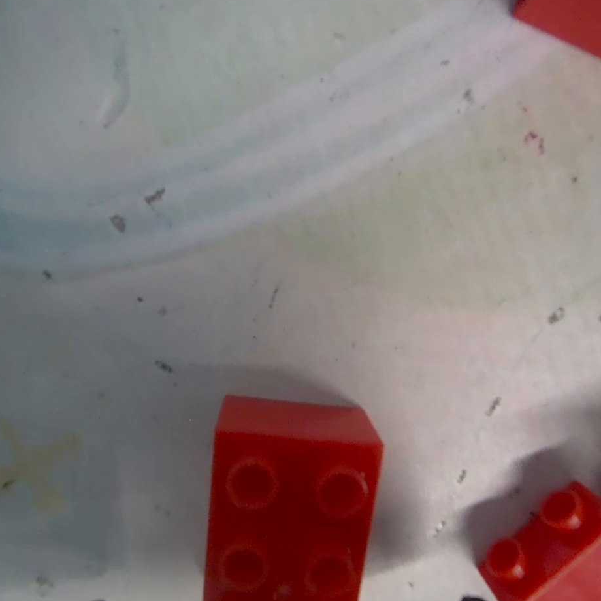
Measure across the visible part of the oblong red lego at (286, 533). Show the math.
True size ≈ 3.1 cm
Opposite edges: (208, 526), (368, 541)
Size in the image = √((368 − 208)² + (541 − 526)²) = 161 px
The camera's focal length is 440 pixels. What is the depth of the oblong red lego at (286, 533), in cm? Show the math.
Distance = focal length × true size / size in the image = 440 × 3.1 / 161 = 8.5 cm
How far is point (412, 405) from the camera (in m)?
0.101
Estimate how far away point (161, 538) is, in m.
0.107
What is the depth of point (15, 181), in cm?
8.7
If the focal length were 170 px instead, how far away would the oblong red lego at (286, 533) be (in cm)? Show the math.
Distance = focal length × true size / size in the image = 170 × 3.1 / 161 = 3.3 cm
